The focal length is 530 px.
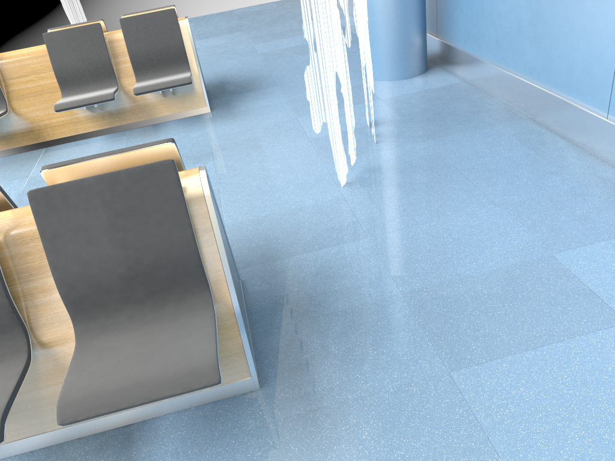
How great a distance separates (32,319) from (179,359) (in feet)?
2.02

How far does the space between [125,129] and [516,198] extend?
3483 millimetres

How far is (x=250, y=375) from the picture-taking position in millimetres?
2049

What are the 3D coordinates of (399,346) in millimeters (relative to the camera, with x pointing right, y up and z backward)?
(368, -465, -2142)

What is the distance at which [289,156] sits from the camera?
12.6 feet

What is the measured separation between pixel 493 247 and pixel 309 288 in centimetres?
92

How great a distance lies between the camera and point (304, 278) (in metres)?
2.61

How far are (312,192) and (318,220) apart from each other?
340 mm

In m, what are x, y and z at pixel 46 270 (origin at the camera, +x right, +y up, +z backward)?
(-0.91, -0.14, -1.86)

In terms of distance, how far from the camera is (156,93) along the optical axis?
4841 mm

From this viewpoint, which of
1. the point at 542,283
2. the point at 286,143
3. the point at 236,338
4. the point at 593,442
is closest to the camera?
the point at 593,442

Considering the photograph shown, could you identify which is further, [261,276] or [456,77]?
[456,77]

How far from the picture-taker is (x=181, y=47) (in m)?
4.73

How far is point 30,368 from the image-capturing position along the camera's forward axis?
192 cm

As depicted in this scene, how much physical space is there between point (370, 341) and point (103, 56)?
148 inches

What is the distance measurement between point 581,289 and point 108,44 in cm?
426

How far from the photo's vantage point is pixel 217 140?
4.31 m

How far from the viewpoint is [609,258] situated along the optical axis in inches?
94.5

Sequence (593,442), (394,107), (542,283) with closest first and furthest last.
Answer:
(593,442), (542,283), (394,107)

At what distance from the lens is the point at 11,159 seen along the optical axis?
15.3 ft

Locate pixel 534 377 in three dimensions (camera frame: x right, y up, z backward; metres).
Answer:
(0.82, -0.53, -1.92)

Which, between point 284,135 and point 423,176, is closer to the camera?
point 423,176
